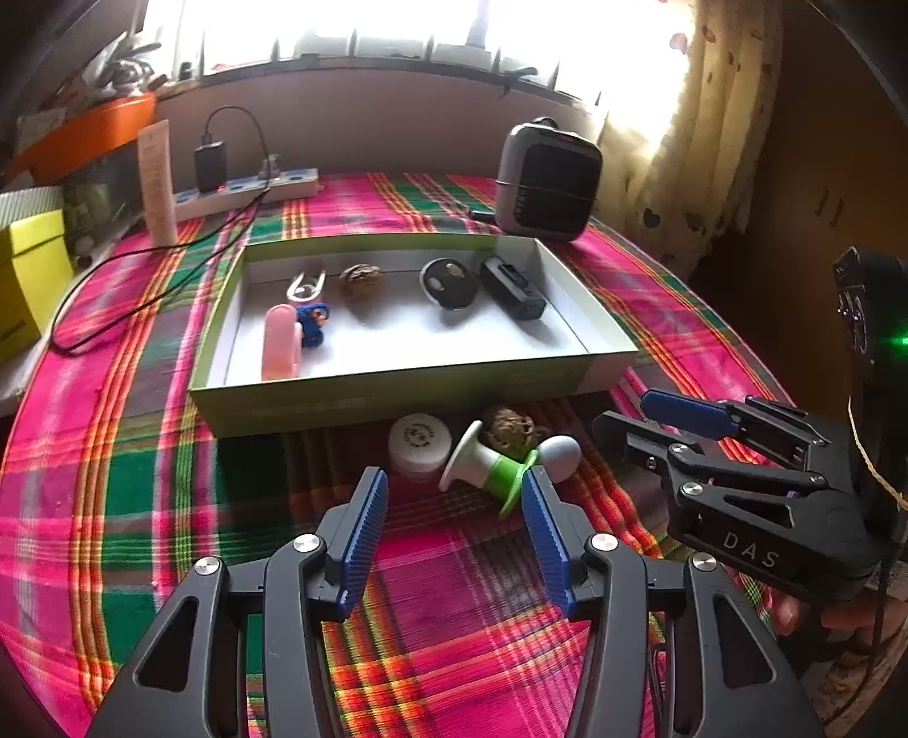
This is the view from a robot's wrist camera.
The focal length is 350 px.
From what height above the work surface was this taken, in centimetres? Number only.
14.2
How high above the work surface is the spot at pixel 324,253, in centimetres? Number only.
2.2
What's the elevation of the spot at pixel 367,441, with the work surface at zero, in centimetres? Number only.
0.0
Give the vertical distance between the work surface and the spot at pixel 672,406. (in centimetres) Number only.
3.6
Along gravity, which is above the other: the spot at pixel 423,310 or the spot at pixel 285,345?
spot at pixel 285,345
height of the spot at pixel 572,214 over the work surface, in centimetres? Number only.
4.2
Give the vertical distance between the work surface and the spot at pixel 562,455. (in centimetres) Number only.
2.0
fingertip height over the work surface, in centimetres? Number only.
2.4
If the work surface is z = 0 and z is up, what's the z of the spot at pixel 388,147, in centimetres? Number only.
3.4
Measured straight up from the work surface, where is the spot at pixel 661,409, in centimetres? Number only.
2.9
